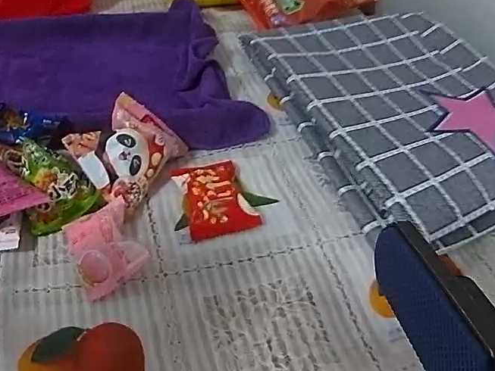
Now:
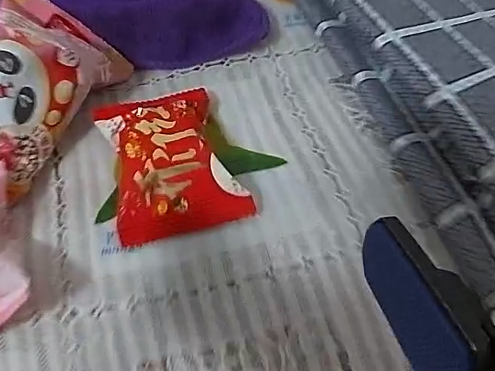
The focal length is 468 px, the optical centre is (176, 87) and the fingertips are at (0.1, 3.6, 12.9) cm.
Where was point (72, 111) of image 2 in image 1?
[158, 170]
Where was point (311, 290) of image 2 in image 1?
[291, 263]
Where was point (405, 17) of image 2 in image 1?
[351, 120]
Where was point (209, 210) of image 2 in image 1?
[238, 223]
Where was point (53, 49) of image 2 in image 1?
[152, 135]
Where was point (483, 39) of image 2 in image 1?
[400, 131]
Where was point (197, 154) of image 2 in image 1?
[231, 193]
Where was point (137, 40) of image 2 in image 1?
[192, 132]
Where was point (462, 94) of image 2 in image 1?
[378, 162]
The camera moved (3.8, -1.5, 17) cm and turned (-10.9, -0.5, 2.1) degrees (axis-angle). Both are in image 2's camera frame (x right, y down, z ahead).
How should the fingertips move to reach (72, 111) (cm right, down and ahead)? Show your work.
Match in image 1: (158, 170)
Lens distortion: small
With the camera's turn undone = (158, 170) rotated by (10.9, 0.5, -2.1) degrees = (164, 81)
Shift in x = 164 − 72 = 92 px
Pixels from centre = 164 − 176 = -12 px
Depth = (focal length × move right − pixels from centre × move ahead) ÷ shift = (468 × 3.8 − (-12) × 17) ÷ 92 = (1778.4 − (-204)) ÷ 92 = 1982.4 ÷ 92 = 21.5 cm
Right of the camera = (x − centre x) × depth ÷ focal length = (72 − 176) × 21.5 ÷ 468 = -4.8 cm
Down from the camera = (y − centre y) × depth ÷ focal length = (111 − 87) × 21.5 ÷ 468 = 1.1 cm
From the fingertips = (right, down, depth) − fingertips = (-4.8, 1.1, 21.5) − (0.1, 3.6, 12.9) = (-4.9, -2.5, 8.6) cm
Would closing now pinch that exact spot? no
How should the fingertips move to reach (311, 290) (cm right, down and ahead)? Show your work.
Match in image 1: (291, 263)
Lens distortion: large, but it has little effect on this depth
With the camera's turn undone = (291, 263) rotated by (10.9, 0.5, -2.1) degrees = (294, 163)
Shift in y = 163 − 290 = -127 px
Pixels from centre = 163 − 87 = 76 px
Depth = (focal length × move down − pixels from centre × move ahead) ÷ shift = (468 × (-1.5) − 76 × 17) ÷ (-127) = (-702 − 1292) ÷ (-127) = -1994 ÷ (-127) = 15.7 cm
Right of the camera ≈ 5.0 cm
Down from the camera ≈ 7.6 cm
From the fingertips = (right, down, depth) − fingertips = (5.0, 7.6, 15.7) − (0.1, 3.6, 12.9) = (4.9, 4.0, 2.8) cm
Would closing now pinch that exact spot? no
